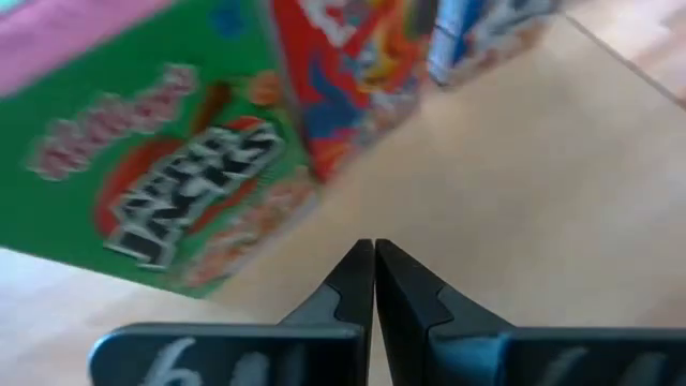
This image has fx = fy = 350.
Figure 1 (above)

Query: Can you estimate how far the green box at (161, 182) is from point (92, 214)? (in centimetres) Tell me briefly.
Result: Looks like 1.7 centimetres.
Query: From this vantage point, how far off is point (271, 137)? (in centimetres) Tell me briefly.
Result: It's 11.0 centimetres away.
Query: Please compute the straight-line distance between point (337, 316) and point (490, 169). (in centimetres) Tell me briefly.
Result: ~14.0 centimetres
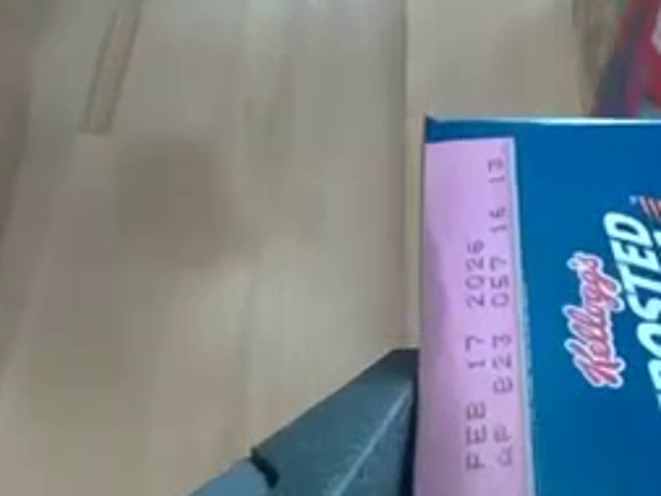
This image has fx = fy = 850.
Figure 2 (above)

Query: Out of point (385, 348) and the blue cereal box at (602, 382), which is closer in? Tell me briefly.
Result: Going with the blue cereal box at (602, 382).
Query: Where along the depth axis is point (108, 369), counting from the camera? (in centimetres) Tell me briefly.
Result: I'd say 27.7 centimetres.
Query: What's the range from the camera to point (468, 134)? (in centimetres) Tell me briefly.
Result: Close to 10.8 centimetres.
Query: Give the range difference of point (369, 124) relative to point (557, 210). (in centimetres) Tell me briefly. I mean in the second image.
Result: by 22.8 centimetres
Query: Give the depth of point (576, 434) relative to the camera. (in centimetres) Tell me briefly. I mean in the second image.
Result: The depth is 8.2 centimetres.
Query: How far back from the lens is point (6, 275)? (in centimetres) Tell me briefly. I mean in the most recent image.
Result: It's 29.4 centimetres away.
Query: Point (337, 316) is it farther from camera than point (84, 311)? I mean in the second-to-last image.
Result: no
